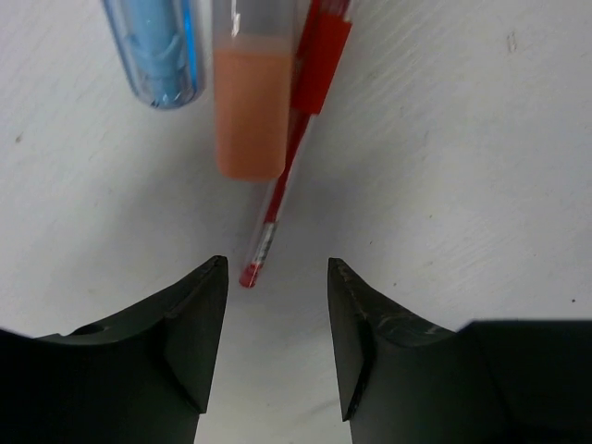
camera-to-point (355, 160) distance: 0.144 m
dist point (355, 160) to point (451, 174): 0.043 m
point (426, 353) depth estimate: 0.044 m
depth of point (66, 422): 0.049 m
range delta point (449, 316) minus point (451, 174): 0.054 m
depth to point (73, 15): 0.108 m
